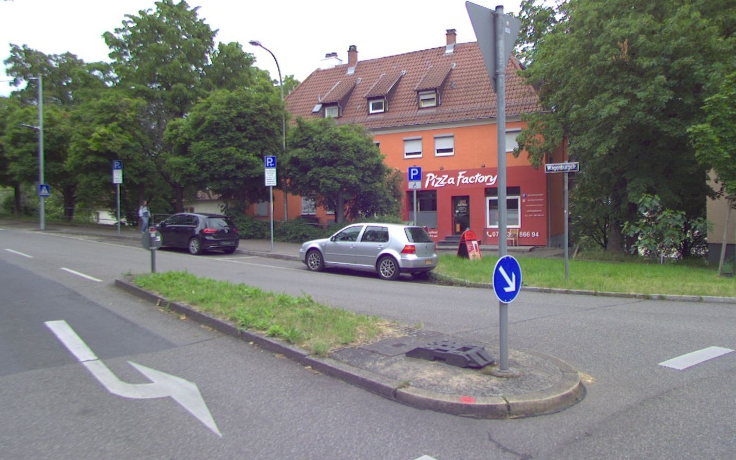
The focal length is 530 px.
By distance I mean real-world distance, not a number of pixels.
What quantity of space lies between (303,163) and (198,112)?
538 centimetres

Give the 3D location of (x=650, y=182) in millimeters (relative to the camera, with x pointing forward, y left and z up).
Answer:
(19487, -10272, 1679)

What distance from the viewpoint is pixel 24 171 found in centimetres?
2781

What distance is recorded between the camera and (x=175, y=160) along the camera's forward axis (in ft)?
75.9

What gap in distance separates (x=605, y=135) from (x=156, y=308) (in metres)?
16.7

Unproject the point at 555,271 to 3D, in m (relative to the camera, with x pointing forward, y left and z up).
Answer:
(14.02, -4.92, -1.03)

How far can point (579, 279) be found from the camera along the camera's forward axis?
12.4 m

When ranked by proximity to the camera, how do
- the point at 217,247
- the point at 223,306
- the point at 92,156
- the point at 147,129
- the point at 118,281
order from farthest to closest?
the point at 147,129, the point at 92,156, the point at 217,247, the point at 118,281, the point at 223,306

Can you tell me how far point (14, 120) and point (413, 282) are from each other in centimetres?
2630

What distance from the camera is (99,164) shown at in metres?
26.0

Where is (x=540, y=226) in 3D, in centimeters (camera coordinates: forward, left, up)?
(2570, -832, 17)

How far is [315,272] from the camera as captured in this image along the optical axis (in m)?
14.4

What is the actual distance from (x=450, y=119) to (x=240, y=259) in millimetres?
14702

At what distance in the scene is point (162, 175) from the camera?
30404 millimetres

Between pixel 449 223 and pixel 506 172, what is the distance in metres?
3.83

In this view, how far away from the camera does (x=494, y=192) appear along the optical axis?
3091 centimetres

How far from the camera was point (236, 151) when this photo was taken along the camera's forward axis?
22.8 metres

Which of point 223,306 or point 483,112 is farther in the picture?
point 483,112

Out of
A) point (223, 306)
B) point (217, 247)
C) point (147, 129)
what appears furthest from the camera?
point (147, 129)

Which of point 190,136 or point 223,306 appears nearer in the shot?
point 223,306

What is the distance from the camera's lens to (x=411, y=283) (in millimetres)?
12341

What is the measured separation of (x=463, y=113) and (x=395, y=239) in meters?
15.5

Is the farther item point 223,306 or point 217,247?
point 217,247
